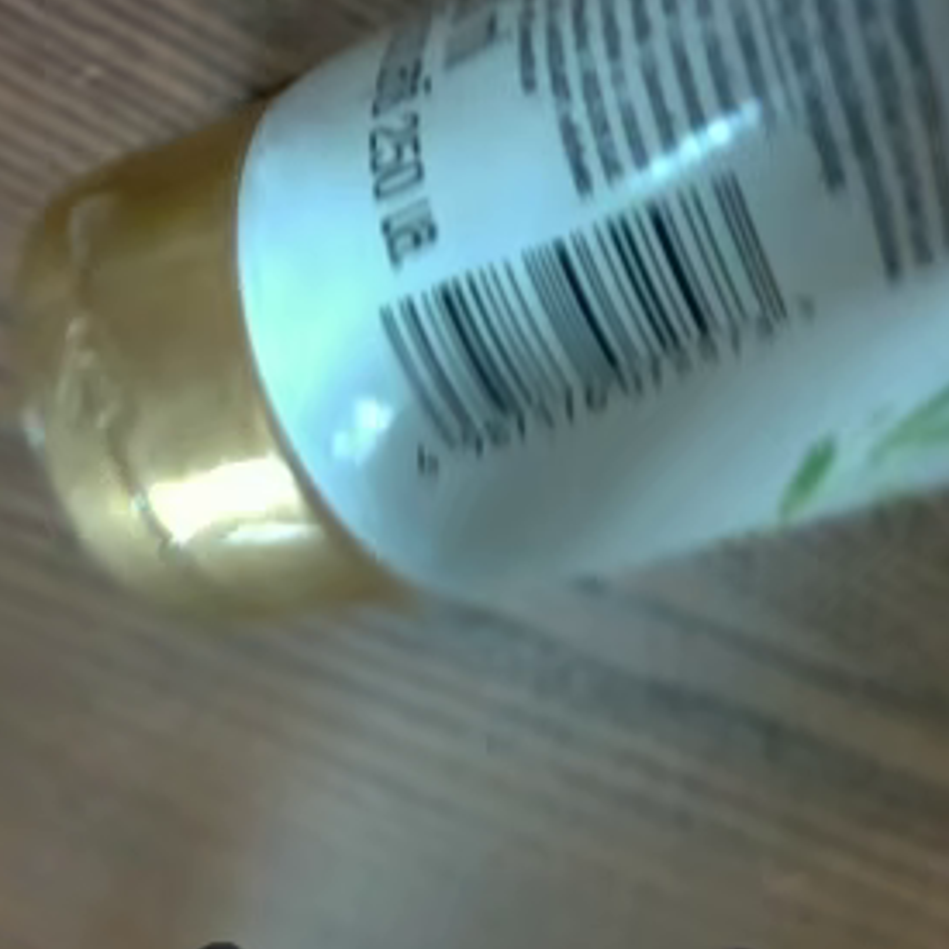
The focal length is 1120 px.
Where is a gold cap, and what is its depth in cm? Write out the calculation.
Location: (205, 522)
Opposite edges: (114, 164), (243, 612)
Apparent size = √((243 − 114)² + (612 − 164)²) = 466 px
Physical size ≈ 4.1 cm
Depth = focal length × physical size / apparent size = 1120 × 4.1 / 466 = 9.9 cm
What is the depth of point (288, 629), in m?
0.169
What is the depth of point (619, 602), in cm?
14.7
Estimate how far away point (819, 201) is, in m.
0.075
